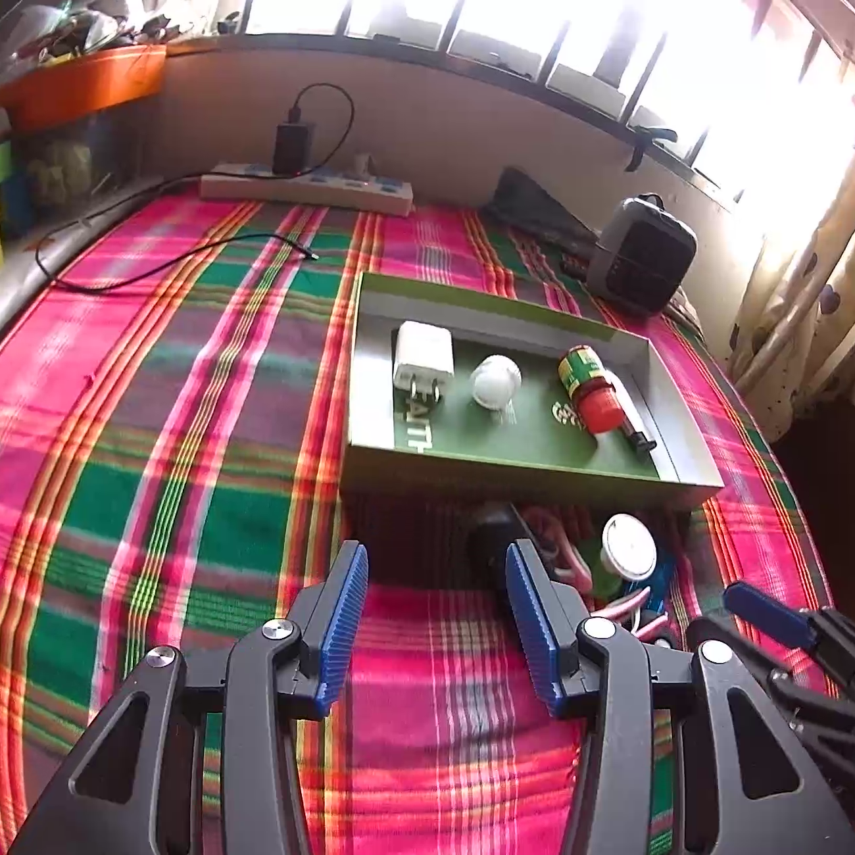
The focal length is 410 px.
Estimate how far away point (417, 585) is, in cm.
16.6
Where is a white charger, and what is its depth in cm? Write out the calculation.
Position in the image: (425, 348)
Opposite edges: (395, 355), (453, 365)
Size in the image = √((453 − 395)² + (365 − 355)²) = 59 px
Actual size ≈ 3.3 cm
Depth = focal length × actual size ÷ size in the image = 410 × 3.3 ÷ 59 = 22.9 cm
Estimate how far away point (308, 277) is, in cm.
28.3
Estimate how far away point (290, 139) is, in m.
0.34
